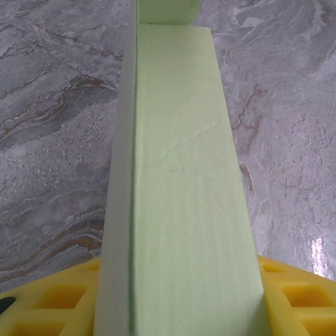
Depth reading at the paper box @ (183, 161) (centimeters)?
~7.9 cm
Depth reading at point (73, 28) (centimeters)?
~32.3 cm
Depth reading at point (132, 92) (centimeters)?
~9.1 cm
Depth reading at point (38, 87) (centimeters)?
~26.2 cm
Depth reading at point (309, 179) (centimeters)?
~20.6 cm
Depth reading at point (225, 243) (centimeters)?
~6.6 cm
